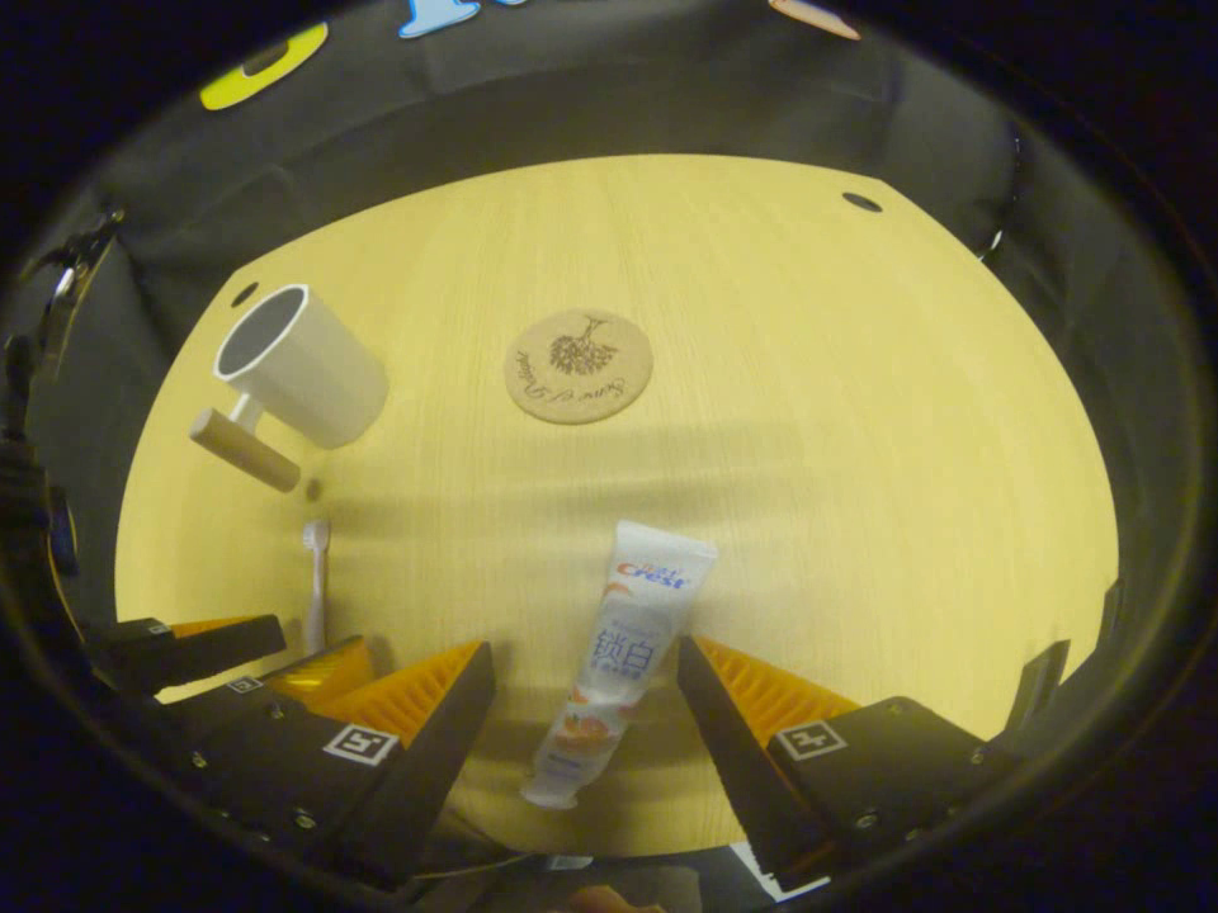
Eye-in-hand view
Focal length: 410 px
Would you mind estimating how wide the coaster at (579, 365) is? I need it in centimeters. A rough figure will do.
Looks like 9 cm.
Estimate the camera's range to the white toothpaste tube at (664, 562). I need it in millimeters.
Roughly 183 mm.
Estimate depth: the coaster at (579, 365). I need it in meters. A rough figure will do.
0.24 m, roughly.
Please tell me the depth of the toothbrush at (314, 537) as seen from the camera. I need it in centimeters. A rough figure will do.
Looks like 21 cm.
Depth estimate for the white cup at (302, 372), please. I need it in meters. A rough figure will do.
0.17 m or so.
